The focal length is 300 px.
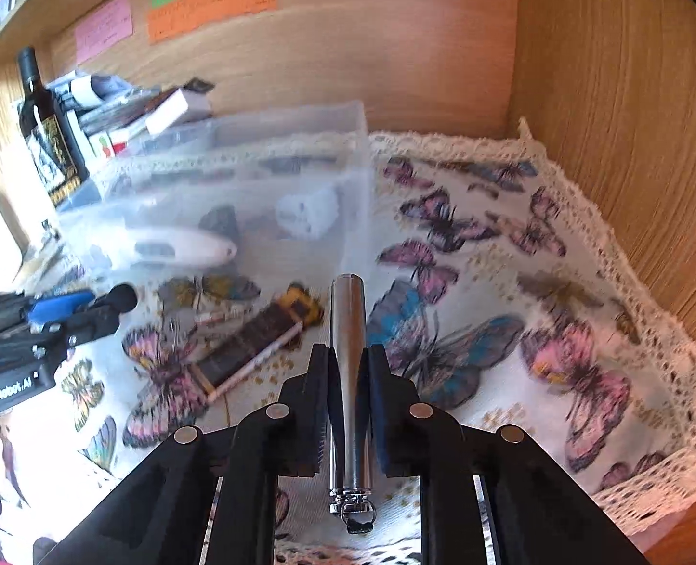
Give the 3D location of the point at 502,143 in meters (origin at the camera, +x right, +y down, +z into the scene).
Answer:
(0.188, -0.169, 0.298)

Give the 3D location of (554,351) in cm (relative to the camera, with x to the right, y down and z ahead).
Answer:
(11.1, 3.7, 12.9)

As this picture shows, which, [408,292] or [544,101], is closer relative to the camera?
[408,292]

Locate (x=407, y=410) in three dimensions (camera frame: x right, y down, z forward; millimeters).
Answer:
(17, 37, 79)

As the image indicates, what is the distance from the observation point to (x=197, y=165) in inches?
12.65

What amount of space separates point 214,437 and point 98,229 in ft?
0.659

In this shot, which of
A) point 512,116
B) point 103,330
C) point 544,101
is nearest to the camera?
point 103,330

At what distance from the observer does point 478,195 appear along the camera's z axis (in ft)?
0.821

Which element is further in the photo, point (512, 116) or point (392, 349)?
point (512, 116)

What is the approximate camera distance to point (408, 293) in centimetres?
17.8

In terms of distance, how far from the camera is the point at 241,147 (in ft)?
1.057

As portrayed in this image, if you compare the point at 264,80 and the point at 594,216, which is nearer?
the point at 594,216

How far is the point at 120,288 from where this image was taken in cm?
14.4

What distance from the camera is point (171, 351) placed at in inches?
5.96

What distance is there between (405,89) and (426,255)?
0.900 ft

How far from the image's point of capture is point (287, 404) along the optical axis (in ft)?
0.269

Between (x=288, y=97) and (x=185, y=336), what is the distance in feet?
1.130

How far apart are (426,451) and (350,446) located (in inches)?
1.23

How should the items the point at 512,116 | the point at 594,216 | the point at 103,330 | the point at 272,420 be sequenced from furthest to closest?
the point at 512,116, the point at 594,216, the point at 103,330, the point at 272,420

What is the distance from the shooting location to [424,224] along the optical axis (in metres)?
0.224

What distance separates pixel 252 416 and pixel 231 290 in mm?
122

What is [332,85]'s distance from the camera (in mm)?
335

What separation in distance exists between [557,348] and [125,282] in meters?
0.299
